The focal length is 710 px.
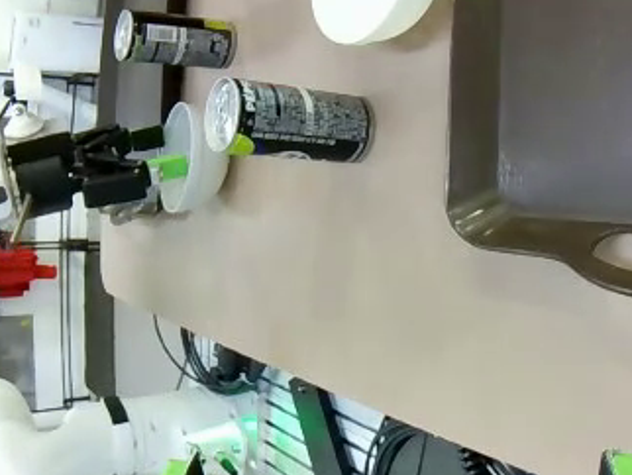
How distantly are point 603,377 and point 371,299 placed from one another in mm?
206

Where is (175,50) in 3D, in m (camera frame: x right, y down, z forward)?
(-0.139, -0.182, 0.672)

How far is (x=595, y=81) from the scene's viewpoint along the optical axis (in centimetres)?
35.3

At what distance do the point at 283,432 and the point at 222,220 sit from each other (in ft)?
1.090

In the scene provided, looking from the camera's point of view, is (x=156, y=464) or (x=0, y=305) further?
(x=0, y=305)

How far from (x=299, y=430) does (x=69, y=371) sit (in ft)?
11.017

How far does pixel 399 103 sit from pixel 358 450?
44.9 centimetres

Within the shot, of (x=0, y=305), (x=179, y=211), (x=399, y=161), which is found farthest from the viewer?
(x=0, y=305)

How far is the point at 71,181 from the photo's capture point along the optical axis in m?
0.639

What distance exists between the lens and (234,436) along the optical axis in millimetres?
981

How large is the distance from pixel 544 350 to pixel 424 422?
12.3 centimetres

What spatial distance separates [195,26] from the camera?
681 mm

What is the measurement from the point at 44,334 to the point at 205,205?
337.9cm

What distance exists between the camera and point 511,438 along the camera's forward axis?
0.408 meters

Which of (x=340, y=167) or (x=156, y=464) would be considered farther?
(x=156, y=464)

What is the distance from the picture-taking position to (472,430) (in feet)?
1.436

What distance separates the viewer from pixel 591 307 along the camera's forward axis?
35.9 centimetres

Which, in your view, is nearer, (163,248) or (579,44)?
(579,44)

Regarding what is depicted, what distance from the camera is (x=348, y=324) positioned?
550 millimetres

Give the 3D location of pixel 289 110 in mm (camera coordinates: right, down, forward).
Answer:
(-19, -86, 481)

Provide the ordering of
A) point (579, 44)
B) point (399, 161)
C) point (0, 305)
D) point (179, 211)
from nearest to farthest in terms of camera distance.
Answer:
point (579, 44) → point (399, 161) → point (179, 211) → point (0, 305)

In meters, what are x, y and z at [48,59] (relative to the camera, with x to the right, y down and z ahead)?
(-1.404, -0.925, 3.472)

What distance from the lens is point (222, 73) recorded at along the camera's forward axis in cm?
73.3
